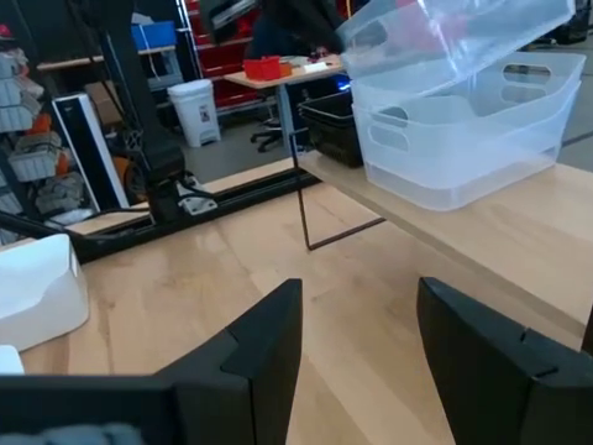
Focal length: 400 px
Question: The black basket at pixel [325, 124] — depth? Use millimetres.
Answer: 460 millimetres

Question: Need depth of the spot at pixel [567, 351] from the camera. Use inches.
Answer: 2.4 inches

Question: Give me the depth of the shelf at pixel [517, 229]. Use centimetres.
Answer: 30.4 centimetres

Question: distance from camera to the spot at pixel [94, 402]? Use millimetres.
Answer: 36 millimetres

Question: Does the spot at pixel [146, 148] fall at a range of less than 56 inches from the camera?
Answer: yes

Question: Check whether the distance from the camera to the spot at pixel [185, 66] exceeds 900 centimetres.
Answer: no

